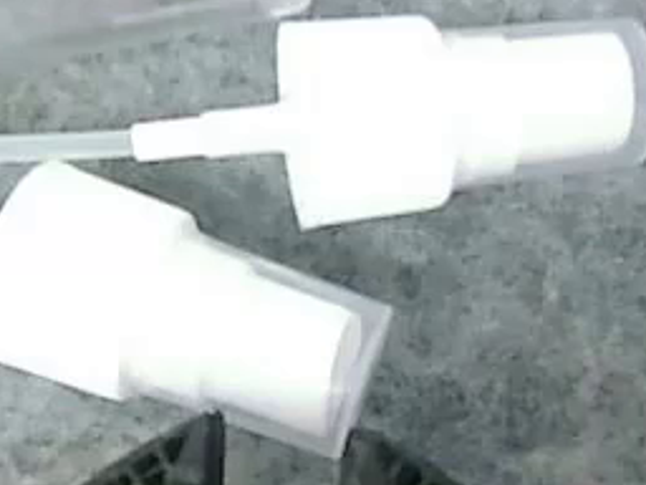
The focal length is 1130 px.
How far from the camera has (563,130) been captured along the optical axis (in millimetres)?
140

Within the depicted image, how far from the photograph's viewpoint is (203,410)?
0.127 metres

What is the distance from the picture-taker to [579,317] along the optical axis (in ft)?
0.474

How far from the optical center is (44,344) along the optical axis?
123 millimetres

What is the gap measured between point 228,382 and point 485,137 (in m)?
0.044

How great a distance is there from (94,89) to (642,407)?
8.1cm

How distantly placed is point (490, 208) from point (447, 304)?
0.046 feet

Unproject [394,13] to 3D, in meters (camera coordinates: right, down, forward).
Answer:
(0.010, -0.030, 0.151)

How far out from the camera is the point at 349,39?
13.7 cm

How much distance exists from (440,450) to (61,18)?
73 millimetres

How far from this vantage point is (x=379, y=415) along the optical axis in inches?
5.63

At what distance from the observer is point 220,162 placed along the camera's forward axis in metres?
0.146

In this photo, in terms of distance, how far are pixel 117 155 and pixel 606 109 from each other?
0.061m

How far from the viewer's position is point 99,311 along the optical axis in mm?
121

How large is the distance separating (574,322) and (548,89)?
30mm

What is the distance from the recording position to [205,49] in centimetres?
14.7

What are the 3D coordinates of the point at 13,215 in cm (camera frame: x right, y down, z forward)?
(-3.3, -0.3, 12.3)

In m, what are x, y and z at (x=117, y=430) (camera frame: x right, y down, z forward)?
(-0.025, 0.023, 0.140)
